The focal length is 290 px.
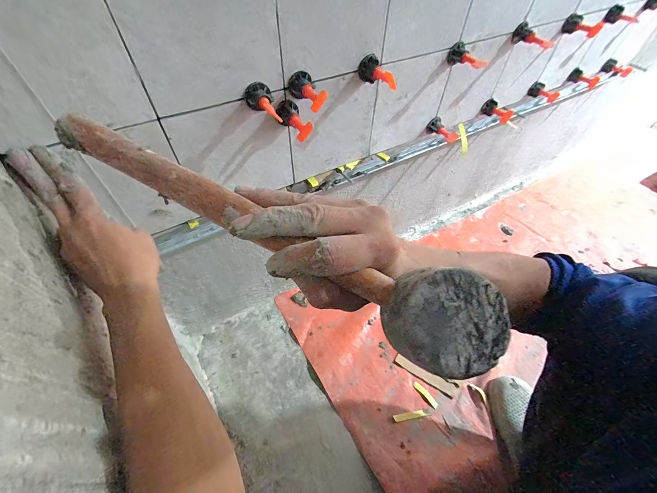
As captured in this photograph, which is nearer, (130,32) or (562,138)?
(130,32)

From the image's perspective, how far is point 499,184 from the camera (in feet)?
3.297

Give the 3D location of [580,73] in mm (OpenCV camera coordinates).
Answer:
(607, -416, 701)

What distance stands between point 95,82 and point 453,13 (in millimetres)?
465

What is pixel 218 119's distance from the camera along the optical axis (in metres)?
0.351

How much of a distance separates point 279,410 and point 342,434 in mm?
139

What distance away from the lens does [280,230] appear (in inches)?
7.20

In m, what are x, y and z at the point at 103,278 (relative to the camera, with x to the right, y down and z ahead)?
(-0.215, 0.030, 0.278)

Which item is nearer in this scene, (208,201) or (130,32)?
(208,201)

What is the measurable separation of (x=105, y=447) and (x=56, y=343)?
0.090m

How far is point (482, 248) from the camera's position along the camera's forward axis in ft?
2.925

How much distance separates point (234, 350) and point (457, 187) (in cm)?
75.7

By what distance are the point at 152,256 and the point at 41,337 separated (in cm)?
11.3

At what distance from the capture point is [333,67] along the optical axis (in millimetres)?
380

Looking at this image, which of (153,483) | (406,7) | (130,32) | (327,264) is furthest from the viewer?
(406,7)

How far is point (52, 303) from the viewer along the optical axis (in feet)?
0.813

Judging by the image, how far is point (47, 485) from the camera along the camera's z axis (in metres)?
0.167

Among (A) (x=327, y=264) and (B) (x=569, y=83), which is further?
(B) (x=569, y=83)

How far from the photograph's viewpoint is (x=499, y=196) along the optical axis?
1022 millimetres

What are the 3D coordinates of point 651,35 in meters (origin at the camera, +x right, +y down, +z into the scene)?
(0.897, -0.585, 0.810)

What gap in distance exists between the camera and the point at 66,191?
283 millimetres

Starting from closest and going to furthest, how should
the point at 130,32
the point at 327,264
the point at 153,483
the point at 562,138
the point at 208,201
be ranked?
the point at 327,264
the point at 208,201
the point at 153,483
the point at 130,32
the point at 562,138

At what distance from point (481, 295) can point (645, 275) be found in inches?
14.65
